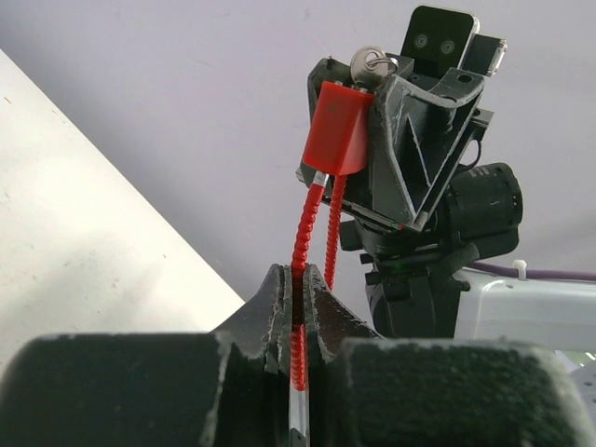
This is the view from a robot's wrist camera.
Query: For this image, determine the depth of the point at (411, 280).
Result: Close to 27 cm.
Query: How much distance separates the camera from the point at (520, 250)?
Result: The depth is 59 cm.
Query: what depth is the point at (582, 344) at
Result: About 28 cm.
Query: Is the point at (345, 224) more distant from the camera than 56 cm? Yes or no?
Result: No.
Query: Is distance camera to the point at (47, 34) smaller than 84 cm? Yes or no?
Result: Yes.
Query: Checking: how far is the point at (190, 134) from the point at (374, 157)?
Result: That's roughly 45 cm.
